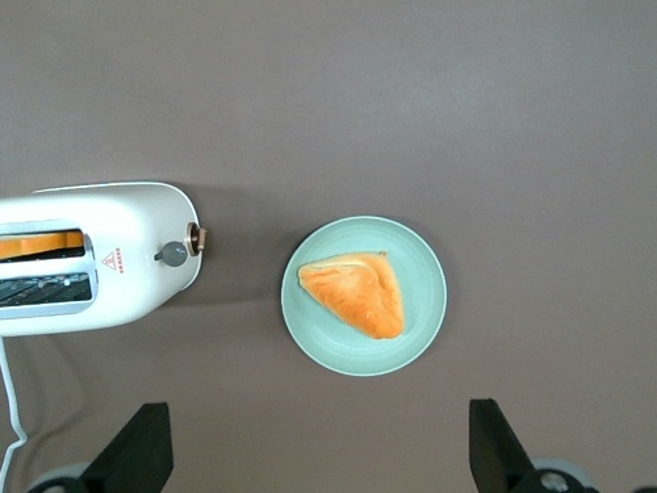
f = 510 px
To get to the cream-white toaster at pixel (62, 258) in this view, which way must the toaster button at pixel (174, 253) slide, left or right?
left
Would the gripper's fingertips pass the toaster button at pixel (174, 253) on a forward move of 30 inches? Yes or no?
yes
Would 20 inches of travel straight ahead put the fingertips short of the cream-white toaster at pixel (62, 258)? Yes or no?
no
